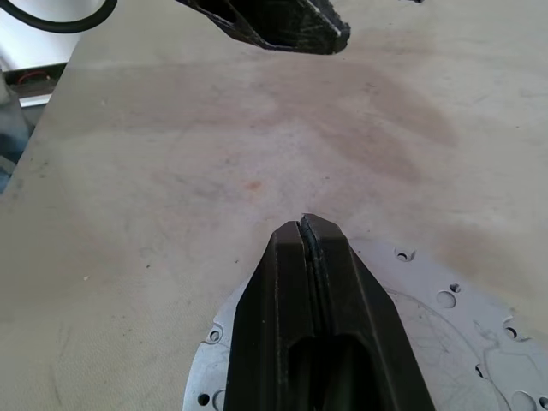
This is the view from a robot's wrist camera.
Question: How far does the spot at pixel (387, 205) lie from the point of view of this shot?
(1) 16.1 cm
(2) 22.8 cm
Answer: (1) 16.1 cm

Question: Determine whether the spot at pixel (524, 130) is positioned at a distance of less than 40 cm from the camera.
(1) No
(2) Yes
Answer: (2) Yes

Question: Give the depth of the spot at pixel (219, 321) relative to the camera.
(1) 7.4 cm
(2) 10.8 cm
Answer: (2) 10.8 cm

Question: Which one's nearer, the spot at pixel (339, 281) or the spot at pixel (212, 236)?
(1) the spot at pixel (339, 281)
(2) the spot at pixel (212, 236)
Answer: (1) the spot at pixel (339, 281)

